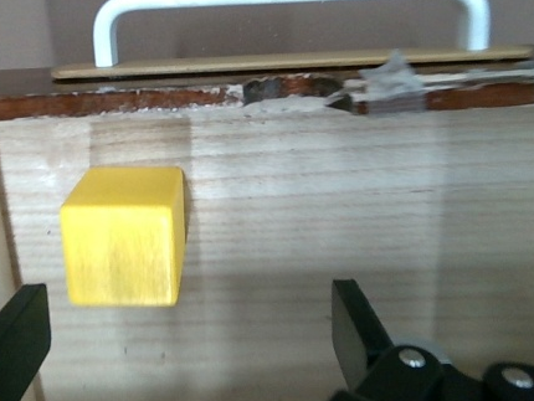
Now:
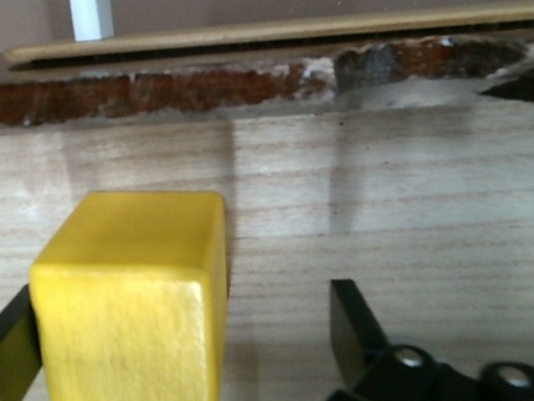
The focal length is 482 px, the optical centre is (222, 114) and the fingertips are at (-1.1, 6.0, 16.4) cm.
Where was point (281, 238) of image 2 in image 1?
[223, 200]
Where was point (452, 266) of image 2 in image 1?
[336, 220]
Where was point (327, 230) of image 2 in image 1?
[254, 194]
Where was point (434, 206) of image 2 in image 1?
[323, 179]
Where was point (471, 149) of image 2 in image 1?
[346, 141]
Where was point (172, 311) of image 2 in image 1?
[149, 234]
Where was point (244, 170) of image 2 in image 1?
[198, 153]
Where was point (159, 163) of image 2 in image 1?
[142, 147]
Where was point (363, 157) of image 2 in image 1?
[277, 145]
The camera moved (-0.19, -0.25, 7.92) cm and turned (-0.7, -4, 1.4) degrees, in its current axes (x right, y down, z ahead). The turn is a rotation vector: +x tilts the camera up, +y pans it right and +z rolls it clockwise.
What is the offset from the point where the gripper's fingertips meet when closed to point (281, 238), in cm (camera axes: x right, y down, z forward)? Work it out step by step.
Same point in image 1: (223, 200)
Lens distortion: small
Without the rotation = (223, 200) rotated by (0.7, 4, -1.4) degrees = (259, 194)
Parallax in y = 194 − 238 = -44 px
Pixels from centre = 194 − 114 = 80 px
Depth = (focal length × move down − pixels from centre × move ahead) ÷ parallax = (482 × (-0.25) − 80 × 7.92) ÷ (-44) = (-120.5 − 633.6) ÷ (-44) = -754.1 ÷ (-44) = 17.1 cm
Right of the camera = (x − centre x) × depth ÷ focal length = (281 − 222) × 17.1 ÷ 482 = 2.1 cm
Down from the camera = (y − centre y) × depth ÷ focal length = (238 − 114) × 17.1 ÷ 482 = 4.4 cm
From the fingertips = (right, down, depth) − fingertips = (2.1, 4.4, 17.1) − (-1.1, 6.0, 16.4) = (3.2, -1.6, 0.7) cm
Would the fingertips close on that exact spot? maybe
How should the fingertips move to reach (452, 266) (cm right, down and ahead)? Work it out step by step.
Same point in image 1: (336, 220)
Lens distortion: small
Without the rotation = (336, 220) rotated by (0.7, 4, -1.4) degrees = (374, 213)
Parallax in x = 374 − 452 = -78 px
Pixels from centre = 374 − 222 = 152 px
Depth = (focal length × move right − pixels from centre × move ahead) ÷ parallax = (482 × (-0.19) − 152 × 7.92) ÷ (-78) = (-91.58 − 1203.84) ÷ (-78) = -1295.42 ÷ (-78) = 16.6 cm
Right of the camera = (x − centre x) × depth ÷ focal length = (452 − 222) × 16.6 ÷ 482 = 7.9 cm
Down from the camera = (y − centre y) × depth ÷ focal length = (266 − 114) × 16.6 ÷ 482 = 5.2 cm
From the fingertips = (right, down, depth) − fingertips = (7.9, 5.2, 16.6) − (-1.1, 6.0, 16.4) = (9.0, -0.8, 0.2) cm
Would the fingertips close on that exact spot? no
